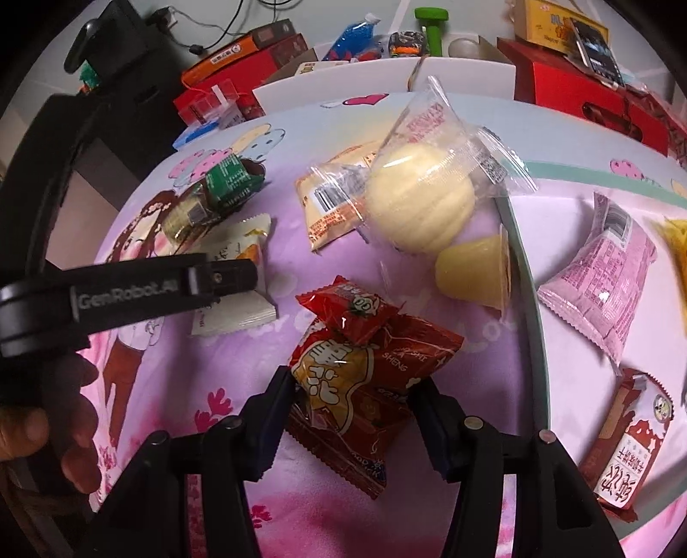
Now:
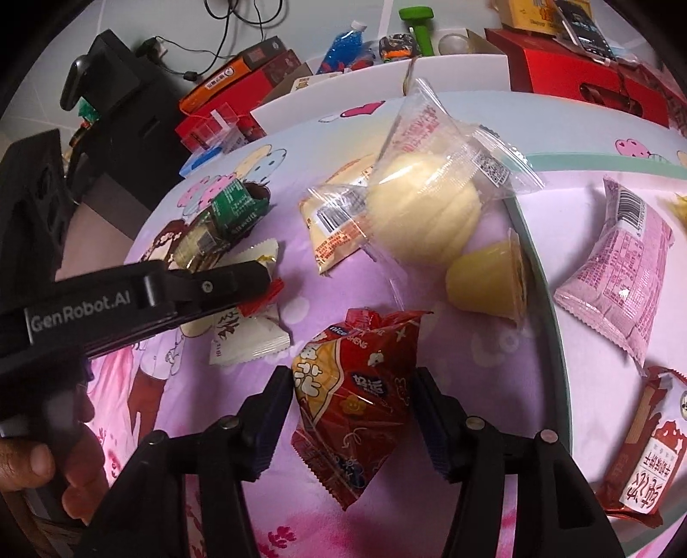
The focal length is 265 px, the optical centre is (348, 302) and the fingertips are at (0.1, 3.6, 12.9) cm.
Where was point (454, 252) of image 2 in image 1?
[446, 240]
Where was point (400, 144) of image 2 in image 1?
[405, 135]
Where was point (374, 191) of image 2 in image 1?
[376, 174]
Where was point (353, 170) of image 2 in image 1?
[355, 154]
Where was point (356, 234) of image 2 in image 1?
[352, 215]
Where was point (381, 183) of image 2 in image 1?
[385, 167]
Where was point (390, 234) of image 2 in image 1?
[387, 218]
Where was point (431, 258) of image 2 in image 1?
[423, 244]
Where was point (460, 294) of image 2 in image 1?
[448, 282]
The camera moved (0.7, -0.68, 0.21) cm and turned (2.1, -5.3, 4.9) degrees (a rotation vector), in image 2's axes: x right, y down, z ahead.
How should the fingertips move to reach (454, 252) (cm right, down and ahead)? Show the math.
Match in image 1: (446, 240)
Lens distortion: small
Corrected for the turn = (446, 240) rotated by (-2.1, 5.3, -4.9) degrees = (468, 239)
Parallax in x = 468 - 454 = 14 px
Pixels from centre = 468 - 348 = 120 px
Depth = (focal length * move right - pixels from centre * move ahead) / parallax = (265 * 0.7 - 120 * 0.21) / 14 = (185.5 - 25.2) / 14 = 160.3 / 14 = 11.5 cm
Right of the camera: about 5.0 cm
Down from the camera: about -2.4 cm
From the fingertips = (right, down, depth) - fingertips = (5.0, -2.4, 11.5) - (0.1, 3.6, 12.9) = (4.9, -6.0, -1.4) cm
Would the fingertips close on that exact spot? no
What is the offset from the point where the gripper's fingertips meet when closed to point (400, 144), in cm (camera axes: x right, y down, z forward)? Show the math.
Match in image 1: (405, 135)
Lens distortion: noticeable, but triangulation still works here
Corrected for the turn = (405, 135) rotated by (-2.1, 5.3, -4.9) degrees = (415, 140)
Parallax in x = 415 - 400 = 15 px
Pixels from centre = 415 - 348 = 67 px
Depth = (focal length * move right - pixels from centre * move ahead) / parallax = (265 * 0.7 - 67 * 0.21) / 15 = (185.5 - 14.07) / 15 = 171.43 / 15 = 11.4 cm
Right of the camera: about 2.6 cm
Down from the camera: about -7.9 cm
From the fingertips = (right, down, depth) - fingertips = (2.6, -7.9, 11.4) - (0.1, 3.6, 12.9) = (2.5, -11.5, -1.5) cm
Would the fingertips close on that exact spot? no
